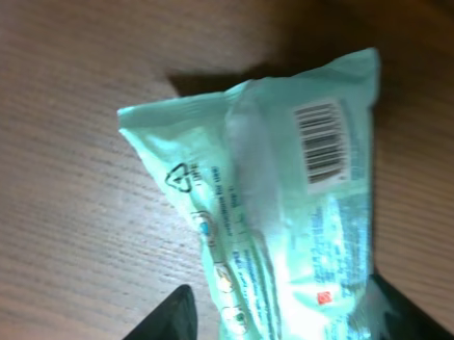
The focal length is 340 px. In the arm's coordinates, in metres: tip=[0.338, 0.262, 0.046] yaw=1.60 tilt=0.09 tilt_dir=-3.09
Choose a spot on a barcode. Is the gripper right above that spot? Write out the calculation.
Barcode: at (319, 118)
Where the gripper would land: (271, 278)
Gap right in the image ≈ 0.014 m
Gap up in the image ≈ 0.050 m
Image right, in the arm's axes = (cos(yaw), sin(yaw)) = (cos(1.60), sin(1.60)) = (-0.029, 1.000)
Image up, in the arm's axes = (-sin(yaw), cos(yaw)) = (-1.000, -0.029)
Move = gap right · image right + gap up · image up = 0.014 · (-0.029, 1.000) + 0.050 · (-1.000, -0.029) = (-0.050, 0.013) m
New position = tip + move = (0.338, 0.262) + (-0.050, 0.013) = (0.288, 0.275) m
Length of the move = √((-0.050)² + 0.013²) = 0.052 m
Lined up (within 0.02 m)? 0.052 ≥ 0.02, so no
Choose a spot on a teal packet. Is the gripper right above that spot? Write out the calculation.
Teal packet: at (255, 151)
Where the gripper would land: (271, 278)
Gap right in the image ≈ -0.005 m
Gap up in the image ≈ 0.041 m
Image right, in the arm's axes = (cos(yaw), sin(yaw)) = (cos(1.60), sin(1.60)) = (-0.029, 1.000)
Image up, in the arm's axes = (-sin(yaw), cos(yaw)) = (-1.000, -0.029)
Move = gap right · image right + gap up · image up = -0.005 · (-0.029, 1.000) + 0.041 · (-1.000, -0.029) = (-0.041, -0.006) m
New position = tip + move = (0.338, 0.262) + (-0.041, -0.006) = (0.297, 0.256) m
Length of the move = √((-0.041)² + (-0.006)²) = 0.041 m
Lined up (within 0.02 m)? 0.041 ≥ 0.02, so no
